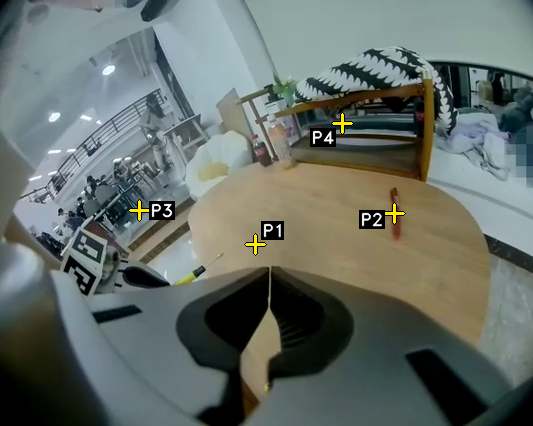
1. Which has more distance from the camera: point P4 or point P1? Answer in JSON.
{"value": "point P4"}
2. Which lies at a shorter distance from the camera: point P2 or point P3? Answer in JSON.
{"value": "point P2"}
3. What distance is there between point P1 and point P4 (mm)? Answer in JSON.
{"value_mm": 1040}
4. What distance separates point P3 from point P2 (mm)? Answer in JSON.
{"value_mm": 3321}
